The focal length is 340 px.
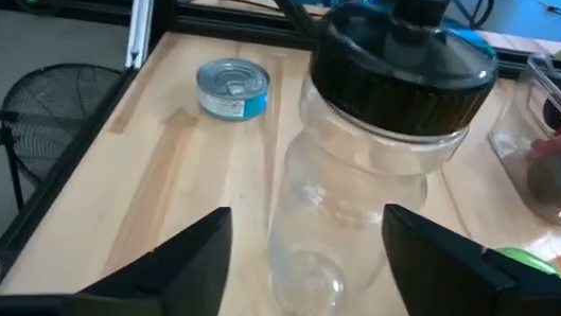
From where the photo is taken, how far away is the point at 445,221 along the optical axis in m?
0.33

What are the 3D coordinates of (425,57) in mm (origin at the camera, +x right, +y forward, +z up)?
(47, 112, 32)

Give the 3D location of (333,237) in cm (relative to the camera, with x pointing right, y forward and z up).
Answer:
(2.7, 17.2, -3.9)

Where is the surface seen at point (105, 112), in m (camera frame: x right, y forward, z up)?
(-0.195, 0.384, 0.050)

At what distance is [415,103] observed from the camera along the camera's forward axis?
110 millimetres

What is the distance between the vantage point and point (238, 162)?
35.4 cm

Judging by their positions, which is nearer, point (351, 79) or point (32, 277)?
point (351, 79)

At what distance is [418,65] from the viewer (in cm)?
11.0

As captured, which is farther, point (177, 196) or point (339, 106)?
point (177, 196)

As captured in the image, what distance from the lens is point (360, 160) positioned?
0.433 ft

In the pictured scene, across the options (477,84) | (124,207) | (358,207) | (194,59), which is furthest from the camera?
(194,59)

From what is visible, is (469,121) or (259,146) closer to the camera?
(469,121)

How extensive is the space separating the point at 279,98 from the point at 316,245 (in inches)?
11.51

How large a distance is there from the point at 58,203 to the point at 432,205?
34.6cm

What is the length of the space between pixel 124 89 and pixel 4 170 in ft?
4.27

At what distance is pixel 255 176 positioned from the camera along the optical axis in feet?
1.13

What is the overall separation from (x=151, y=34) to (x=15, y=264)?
1.213ft

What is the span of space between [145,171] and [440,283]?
0.30 meters

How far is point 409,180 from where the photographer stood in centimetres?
14.1

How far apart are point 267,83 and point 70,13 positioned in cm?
35.3

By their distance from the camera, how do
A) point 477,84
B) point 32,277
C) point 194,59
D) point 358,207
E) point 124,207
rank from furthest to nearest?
point 194,59
point 124,207
point 32,277
point 358,207
point 477,84

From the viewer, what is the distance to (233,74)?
41.6cm

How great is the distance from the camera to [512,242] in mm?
322
